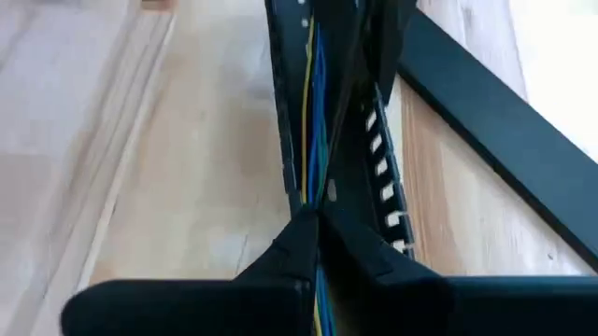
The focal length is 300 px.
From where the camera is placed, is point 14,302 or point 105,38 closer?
point 14,302

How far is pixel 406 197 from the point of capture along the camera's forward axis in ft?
0.62

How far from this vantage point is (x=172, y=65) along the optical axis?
0.752ft

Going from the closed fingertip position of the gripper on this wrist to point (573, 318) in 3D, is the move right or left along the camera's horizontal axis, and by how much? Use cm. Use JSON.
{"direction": "right", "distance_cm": 2.3}

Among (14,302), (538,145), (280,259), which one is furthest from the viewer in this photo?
(538,145)

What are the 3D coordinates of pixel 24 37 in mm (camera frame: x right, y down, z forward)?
(-220, -105, 242)

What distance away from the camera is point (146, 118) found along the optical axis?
213mm

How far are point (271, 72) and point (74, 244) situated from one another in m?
0.17

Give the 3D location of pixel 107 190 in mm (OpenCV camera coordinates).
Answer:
(-123, 14, 194)

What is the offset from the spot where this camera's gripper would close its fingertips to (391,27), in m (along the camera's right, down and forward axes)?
(0.032, -0.084, 0.031)

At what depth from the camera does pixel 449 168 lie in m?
0.20

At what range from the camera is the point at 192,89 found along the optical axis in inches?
8.72

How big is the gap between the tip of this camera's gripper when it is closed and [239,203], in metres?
0.09

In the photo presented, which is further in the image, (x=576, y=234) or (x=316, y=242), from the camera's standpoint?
(x=576, y=234)

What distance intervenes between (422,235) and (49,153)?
9.85 inches

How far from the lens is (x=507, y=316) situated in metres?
0.04

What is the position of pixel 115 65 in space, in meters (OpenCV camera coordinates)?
(-0.140, -0.079, 0.230)

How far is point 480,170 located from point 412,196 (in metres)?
0.05

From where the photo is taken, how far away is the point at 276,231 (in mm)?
184

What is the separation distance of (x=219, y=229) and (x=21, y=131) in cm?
16.2

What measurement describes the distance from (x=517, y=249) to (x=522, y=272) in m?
0.01

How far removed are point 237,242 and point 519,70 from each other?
236mm

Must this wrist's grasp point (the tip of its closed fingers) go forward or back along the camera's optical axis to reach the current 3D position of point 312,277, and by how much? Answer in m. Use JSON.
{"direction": "back", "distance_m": 0.049}

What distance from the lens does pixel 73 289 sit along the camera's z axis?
173 millimetres

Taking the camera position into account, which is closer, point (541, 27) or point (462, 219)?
point (462, 219)

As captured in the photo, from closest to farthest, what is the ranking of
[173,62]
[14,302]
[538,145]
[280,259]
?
1. [280,259]
2. [14,302]
3. [538,145]
4. [173,62]

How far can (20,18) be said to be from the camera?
24.9cm
